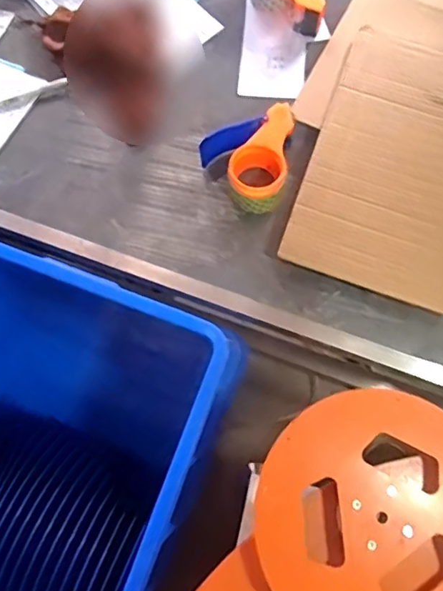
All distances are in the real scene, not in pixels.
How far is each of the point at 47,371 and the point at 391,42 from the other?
830 millimetres

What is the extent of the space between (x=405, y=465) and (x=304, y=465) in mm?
124

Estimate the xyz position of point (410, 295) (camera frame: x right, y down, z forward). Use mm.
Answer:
(260, 0, 760)

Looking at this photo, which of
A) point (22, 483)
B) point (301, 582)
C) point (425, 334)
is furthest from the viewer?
point (22, 483)

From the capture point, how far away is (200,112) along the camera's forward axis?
886 millimetres

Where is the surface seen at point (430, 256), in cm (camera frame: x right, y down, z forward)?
(29.4, -5.4, 77.2)

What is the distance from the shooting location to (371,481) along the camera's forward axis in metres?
0.629

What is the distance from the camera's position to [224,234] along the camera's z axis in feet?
2.692

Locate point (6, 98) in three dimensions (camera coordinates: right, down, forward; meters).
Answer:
(-0.345, -0.317, 0.908)

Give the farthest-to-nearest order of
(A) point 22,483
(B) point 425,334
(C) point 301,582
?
(A) point 22,483
(B) point 425,334
(C) point 301,582

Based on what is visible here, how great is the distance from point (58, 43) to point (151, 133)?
0.738ft

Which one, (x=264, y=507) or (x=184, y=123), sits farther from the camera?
(x=184, y=123)

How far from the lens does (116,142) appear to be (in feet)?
2.876

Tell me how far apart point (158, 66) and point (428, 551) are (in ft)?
2.592

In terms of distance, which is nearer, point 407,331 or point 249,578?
point 249,578

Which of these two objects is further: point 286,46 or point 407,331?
point 286,46

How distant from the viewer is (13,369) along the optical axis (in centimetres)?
103.2

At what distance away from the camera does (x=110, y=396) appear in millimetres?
1144

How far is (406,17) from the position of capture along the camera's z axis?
86.5cm

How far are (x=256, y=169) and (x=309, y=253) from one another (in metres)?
0.164

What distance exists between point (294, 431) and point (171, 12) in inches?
28.13

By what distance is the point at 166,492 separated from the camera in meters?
0.710

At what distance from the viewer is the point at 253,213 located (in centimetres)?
81.9
